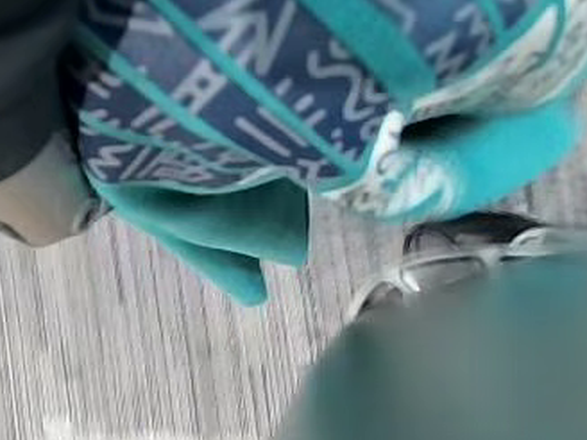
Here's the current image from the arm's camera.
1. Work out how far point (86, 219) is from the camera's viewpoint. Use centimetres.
Depth: 9.1cm.
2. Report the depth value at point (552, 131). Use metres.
Around 0.098m.
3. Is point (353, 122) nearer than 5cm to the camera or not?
no
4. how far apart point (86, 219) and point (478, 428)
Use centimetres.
Just about 10.2cm.
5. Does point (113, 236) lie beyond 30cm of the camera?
yes
